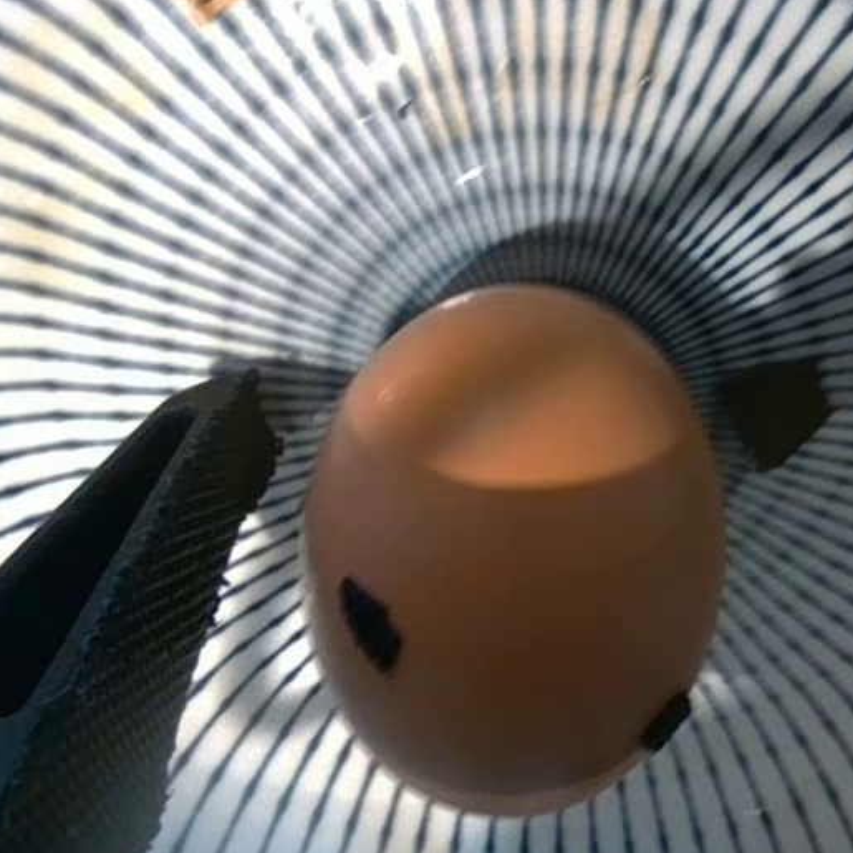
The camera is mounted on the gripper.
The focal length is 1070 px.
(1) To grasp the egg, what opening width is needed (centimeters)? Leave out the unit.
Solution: 4.1
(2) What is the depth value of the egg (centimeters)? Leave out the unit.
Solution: 9.6
